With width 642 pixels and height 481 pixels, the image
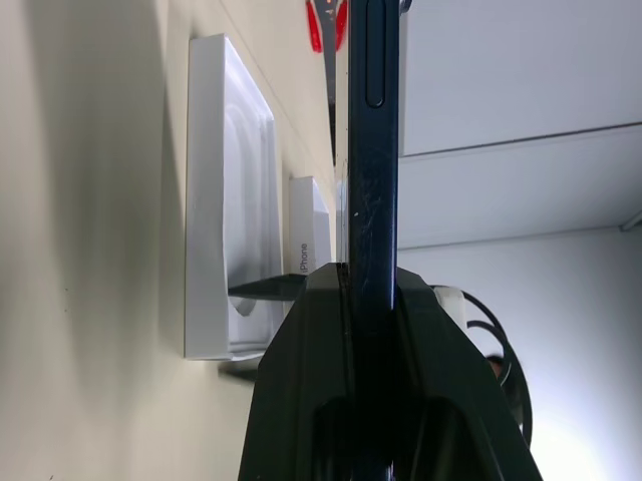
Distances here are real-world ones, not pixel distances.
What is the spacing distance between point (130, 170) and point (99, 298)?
0.056m

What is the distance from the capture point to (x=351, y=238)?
0.072 metres

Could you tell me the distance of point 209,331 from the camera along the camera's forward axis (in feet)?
0.630

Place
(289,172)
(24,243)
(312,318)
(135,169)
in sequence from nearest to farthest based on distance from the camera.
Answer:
(312,318)
(24,243)
(135,169)
(289,172)

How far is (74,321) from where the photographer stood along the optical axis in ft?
0.439

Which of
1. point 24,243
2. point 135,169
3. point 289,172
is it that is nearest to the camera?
point 24,243

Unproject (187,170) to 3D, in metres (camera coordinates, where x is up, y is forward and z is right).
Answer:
(0.038, 0.211, -0.073)

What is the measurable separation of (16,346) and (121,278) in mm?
49

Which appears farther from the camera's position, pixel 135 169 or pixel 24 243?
pixel 135 169

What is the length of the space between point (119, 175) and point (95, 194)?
1.7 cm

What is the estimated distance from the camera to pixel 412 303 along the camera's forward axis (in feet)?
0.239

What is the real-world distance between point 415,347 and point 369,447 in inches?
0.89

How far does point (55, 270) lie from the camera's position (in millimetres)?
128

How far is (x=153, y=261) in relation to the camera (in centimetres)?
17.9

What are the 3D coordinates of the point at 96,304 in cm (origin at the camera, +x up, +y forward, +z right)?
(-2.4, 14.4, -8.3)

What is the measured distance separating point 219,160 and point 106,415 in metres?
0.128

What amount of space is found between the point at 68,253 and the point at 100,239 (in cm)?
1.6

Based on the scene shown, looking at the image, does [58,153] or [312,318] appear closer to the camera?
[312,318]

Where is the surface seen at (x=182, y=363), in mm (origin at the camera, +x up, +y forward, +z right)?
(-61, 192, -69)

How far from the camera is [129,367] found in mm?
157

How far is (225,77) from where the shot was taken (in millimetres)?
227

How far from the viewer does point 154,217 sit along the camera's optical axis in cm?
18.2
